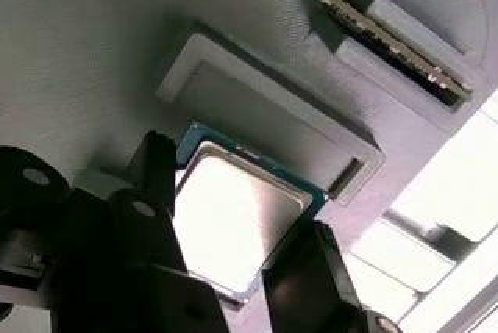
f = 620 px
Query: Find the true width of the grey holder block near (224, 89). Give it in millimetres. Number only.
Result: 18
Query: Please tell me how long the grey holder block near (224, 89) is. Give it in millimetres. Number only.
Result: 57
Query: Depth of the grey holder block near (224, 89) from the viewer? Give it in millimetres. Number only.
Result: 147
